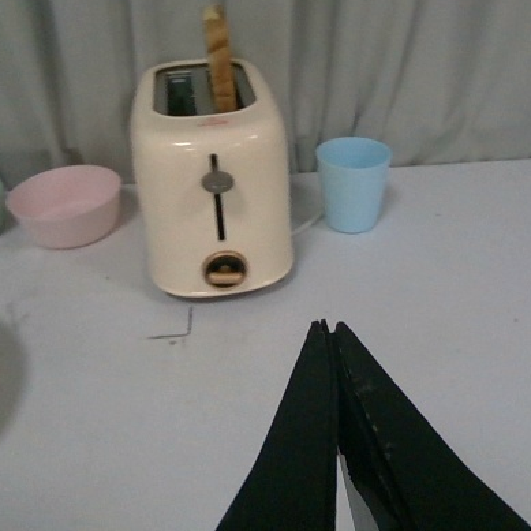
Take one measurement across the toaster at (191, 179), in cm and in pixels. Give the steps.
Actual size ~ 12.7 cm
Edge pixels: (136, 185), (288, 169)
Size in pixels = sqrt((288 - 136)**2 + (185 - 169)**2) = 153 px
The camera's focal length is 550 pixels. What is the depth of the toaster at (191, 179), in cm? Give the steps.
Distance = focal length * actual size / size in pixels = 550 * 12.7 / 153 = 45.7 cm
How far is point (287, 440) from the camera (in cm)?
7.0
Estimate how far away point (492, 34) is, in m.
0.599
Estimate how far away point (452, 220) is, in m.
0.604
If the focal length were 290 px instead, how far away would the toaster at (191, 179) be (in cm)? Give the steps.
Distance = focal length * actual size / size in pixels = 290 * 12.7 / 153 = 24.1 cm
